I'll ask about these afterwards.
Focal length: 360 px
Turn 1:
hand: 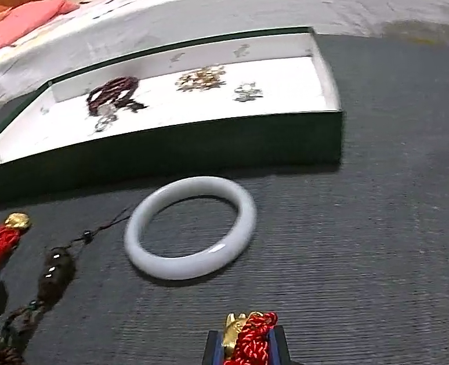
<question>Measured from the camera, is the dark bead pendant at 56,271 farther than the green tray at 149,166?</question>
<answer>no</answer>
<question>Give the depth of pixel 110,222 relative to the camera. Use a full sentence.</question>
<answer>Pixel 110,222 lies at roughly 202 mm from the camera.</answer>
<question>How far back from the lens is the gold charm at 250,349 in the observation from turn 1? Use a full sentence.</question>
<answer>The camera is separated from the gold charm at 250,349 in the observation from turn 1 by 107 mm.</answer>
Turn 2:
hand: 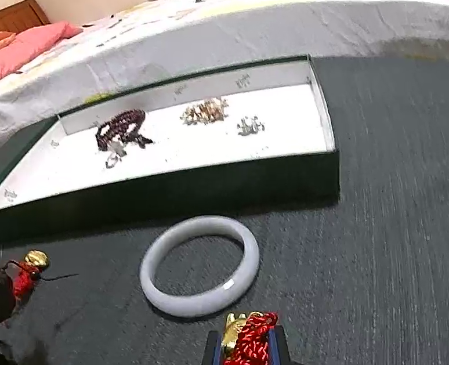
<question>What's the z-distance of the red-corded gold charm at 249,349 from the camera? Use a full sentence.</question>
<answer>The red-corded gold charm at 249,349 appears at a camera distance of 105 mm.</answer>
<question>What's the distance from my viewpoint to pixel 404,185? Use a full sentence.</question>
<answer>Pixel 404,185 lies at roughly 211 mm from the camera.</answer>
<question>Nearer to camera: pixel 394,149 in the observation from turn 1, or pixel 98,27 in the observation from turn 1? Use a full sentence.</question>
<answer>In the comparison between pixel 394,149 in the observation from turn 1 and pixel 98,27 in the observation from turn 1, the closer to the camera is pixel 394,149 in the observation from turn 1.</answer>
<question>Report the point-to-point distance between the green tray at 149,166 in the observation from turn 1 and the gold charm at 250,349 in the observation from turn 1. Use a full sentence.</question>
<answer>The vector from the green tray at 149,166 in the observation from turn 1 to the gold charm at 250,349 in the observation from turn 1 has a length of 143 mm.</answer>
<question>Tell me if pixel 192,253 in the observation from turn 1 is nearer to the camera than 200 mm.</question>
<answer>yes</answer>
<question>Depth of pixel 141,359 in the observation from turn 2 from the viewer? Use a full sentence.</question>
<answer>The z-distance from the camera to pixel 141,359 in the observation from turn 2 is 155 mm.</answer>
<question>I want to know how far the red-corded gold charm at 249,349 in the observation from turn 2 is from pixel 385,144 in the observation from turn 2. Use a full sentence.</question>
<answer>The red-corded gold charm at 249,349 in the observation from turn 2 and pixel 385,144 in the observation from turn 2 sit about 207 mm from each other.</answer>
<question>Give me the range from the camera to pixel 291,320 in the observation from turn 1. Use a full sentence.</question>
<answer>From where the picture was taken, pixel 291,320 in the observation from turn 1 is about 130 mm away.</answer>
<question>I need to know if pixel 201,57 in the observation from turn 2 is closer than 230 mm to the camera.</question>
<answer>no</answer>
